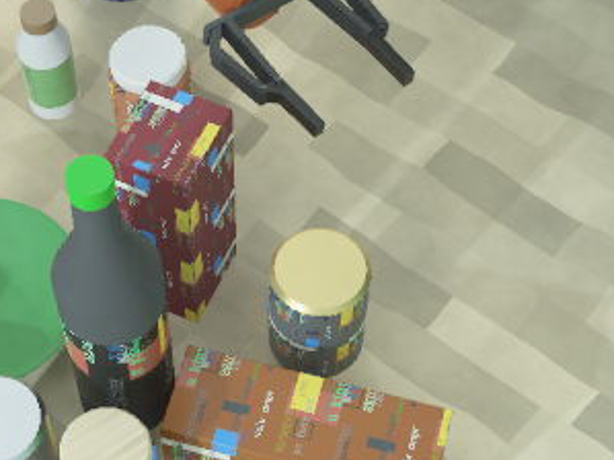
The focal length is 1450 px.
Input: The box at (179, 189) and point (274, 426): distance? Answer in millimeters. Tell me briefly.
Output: ~183 mm
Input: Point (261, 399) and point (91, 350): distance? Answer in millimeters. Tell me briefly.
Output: ~135 mm
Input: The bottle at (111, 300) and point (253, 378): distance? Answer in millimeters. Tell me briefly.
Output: ~158 mm
